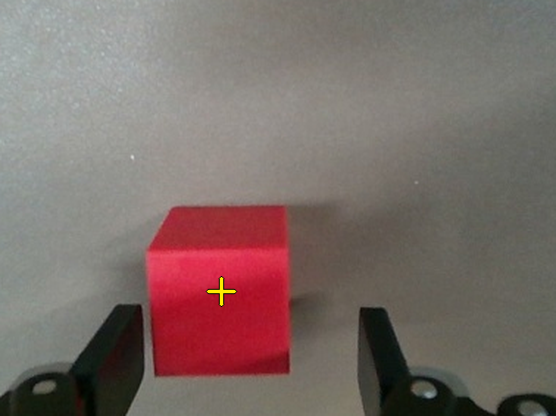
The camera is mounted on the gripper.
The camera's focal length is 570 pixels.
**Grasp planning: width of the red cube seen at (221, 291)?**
3 cm

